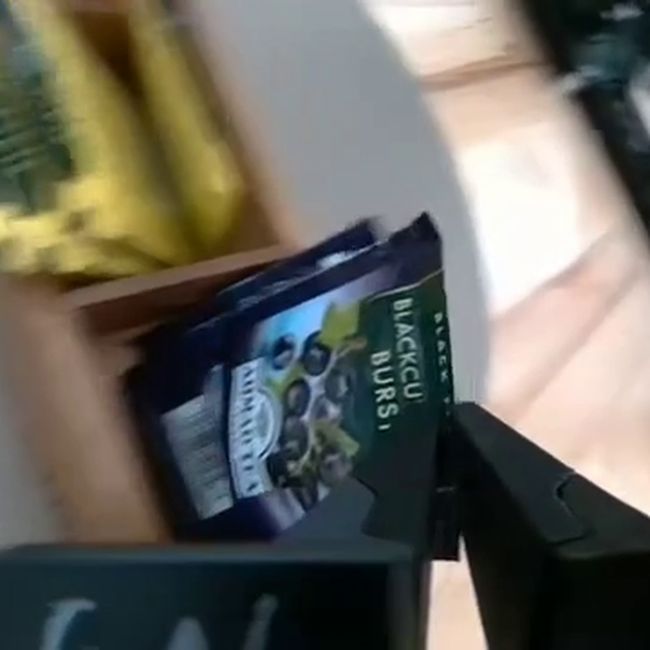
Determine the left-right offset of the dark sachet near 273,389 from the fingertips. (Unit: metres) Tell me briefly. 0.040 m left, more or less.
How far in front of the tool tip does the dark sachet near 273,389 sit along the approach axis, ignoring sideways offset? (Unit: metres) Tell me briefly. Approximately 0.033 m.
